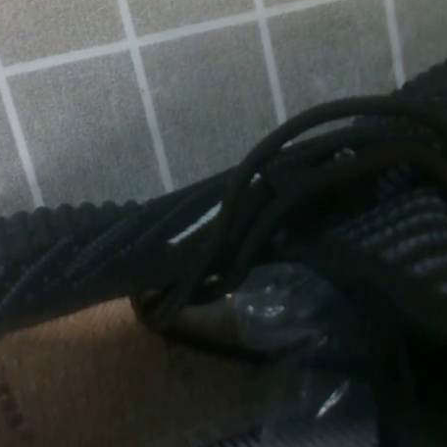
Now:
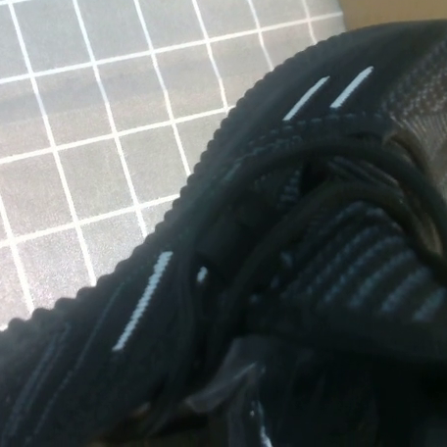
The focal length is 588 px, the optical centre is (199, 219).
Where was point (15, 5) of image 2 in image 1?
out of view
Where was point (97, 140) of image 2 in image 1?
[93, 56]
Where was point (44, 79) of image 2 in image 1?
out of view
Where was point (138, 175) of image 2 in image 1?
[178, 135]
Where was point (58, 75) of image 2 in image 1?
out of view
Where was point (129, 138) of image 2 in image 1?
[163, 52]
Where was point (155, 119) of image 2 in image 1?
[221, 7]
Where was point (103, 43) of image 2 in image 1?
out of view
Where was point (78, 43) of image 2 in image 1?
out of view
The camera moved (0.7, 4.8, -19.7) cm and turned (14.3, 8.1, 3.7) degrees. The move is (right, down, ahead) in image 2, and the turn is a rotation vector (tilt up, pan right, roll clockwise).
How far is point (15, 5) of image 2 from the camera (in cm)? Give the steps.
In image 1: out of view, so can't triangulate
Depth by eye ≈ 36.5 cm
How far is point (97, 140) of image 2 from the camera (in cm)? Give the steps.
In image 1: (93, 56)
Lens distortion: small
Corrected for the turn = (93, 56) rotated by (-14.3, -8.1, -3.7) degrees = (4, 214)
Shift in x = 4 − 97 = -93 px
Pixels from centre = 4 − 199 = -195 px
Depth = (focal length × move right − pixels from centre × move ahead) ÷ shift = (588 × 0.7 − (-195) × (-19.7)) ÷ (-93) = (411.6 − 3841.5) ÷ (-93) = -3429.9 ÷ (-93) = 36.9 cm
